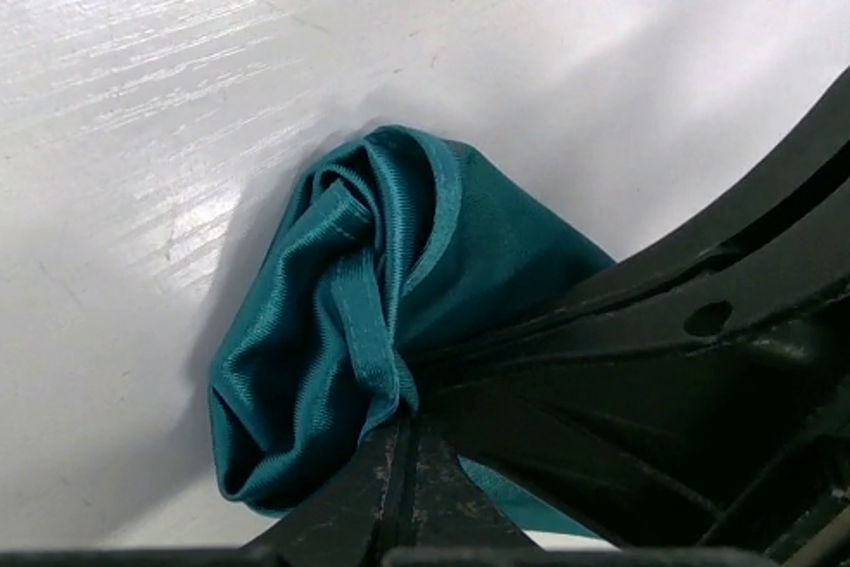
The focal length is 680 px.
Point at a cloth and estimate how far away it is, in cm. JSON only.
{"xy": [408, 249], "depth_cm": 13.7}
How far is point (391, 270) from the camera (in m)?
0.135
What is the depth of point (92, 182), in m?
0.116
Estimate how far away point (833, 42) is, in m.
0.264
